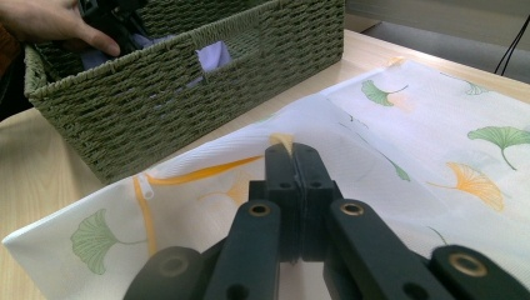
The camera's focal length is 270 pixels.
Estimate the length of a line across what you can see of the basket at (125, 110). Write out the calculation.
True size: about 36.8 cm
Edge pixels: (49, 121), (342, 13)
Size in pixels = sqrt((342 - 49)^2 + (121 - 13)^2) = 312 px
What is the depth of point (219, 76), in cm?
31.4
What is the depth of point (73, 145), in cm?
26.0
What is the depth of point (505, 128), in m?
0.277
